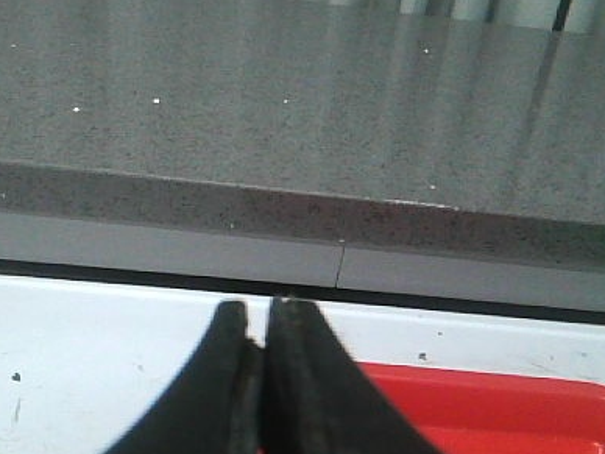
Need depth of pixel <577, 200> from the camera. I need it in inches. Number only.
24.5
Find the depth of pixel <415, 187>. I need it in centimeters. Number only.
59.9
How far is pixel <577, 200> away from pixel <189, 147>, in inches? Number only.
12.3
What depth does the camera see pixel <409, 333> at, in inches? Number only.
23.5
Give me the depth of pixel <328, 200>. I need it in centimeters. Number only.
57.0
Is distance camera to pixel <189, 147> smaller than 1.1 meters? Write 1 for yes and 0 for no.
1
